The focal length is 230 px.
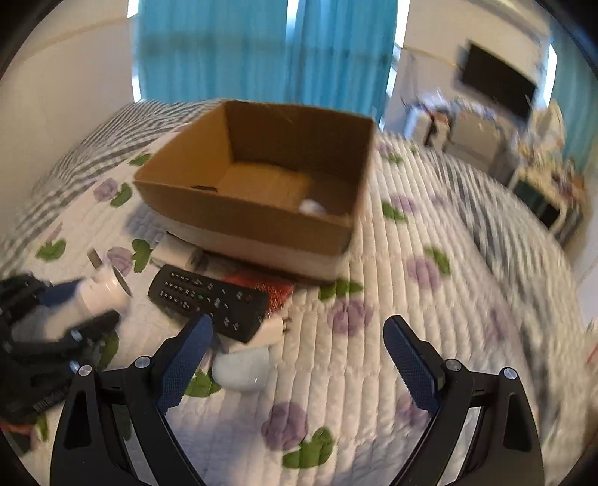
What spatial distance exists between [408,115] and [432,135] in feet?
1.251

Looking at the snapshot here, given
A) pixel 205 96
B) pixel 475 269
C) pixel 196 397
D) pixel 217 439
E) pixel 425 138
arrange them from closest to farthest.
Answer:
pixel 217 439 < pixel 196 397 < pixel 475 269 < pixel 205 96 < pixel 425 138

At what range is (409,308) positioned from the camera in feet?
0.655

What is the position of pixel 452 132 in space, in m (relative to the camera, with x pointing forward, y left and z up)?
(1.194, -1.080, 0.832)

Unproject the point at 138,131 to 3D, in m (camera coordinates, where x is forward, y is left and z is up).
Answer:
(0.363, 0.351, 0.262)

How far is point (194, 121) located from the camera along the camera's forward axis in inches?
9.20

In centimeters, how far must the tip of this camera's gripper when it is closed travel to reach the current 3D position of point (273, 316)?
6.3

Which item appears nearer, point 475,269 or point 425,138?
point 475,269

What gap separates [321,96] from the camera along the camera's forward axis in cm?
182.1

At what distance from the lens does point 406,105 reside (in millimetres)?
1514

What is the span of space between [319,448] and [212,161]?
35.9cm

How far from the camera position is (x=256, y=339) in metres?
0.176

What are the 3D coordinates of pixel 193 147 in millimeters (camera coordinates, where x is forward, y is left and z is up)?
(250, 133, 132)

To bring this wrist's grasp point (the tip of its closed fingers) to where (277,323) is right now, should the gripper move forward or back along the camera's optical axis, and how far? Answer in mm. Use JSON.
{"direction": "forward", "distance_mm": 55}

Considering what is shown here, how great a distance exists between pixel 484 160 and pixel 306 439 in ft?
6.286

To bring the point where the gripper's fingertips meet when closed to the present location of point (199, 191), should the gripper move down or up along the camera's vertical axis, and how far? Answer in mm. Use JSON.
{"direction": "up", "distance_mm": 82}

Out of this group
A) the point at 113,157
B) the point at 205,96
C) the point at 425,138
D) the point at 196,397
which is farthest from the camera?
the point at 425,138

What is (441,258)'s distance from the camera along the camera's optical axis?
0.757ft

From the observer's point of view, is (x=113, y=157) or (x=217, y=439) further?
(x=113, y=157)

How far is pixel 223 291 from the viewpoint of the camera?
0.547ft

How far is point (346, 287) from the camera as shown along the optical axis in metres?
0.231

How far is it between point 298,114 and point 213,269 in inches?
8.66

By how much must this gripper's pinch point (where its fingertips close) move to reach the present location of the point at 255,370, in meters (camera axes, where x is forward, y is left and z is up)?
(0.040, 0.037, -0.061)

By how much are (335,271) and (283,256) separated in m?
0.048

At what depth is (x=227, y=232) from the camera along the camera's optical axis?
0.625ft

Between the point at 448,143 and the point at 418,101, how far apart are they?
20.25 inches

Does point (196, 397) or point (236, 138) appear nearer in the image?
point (196, 397)
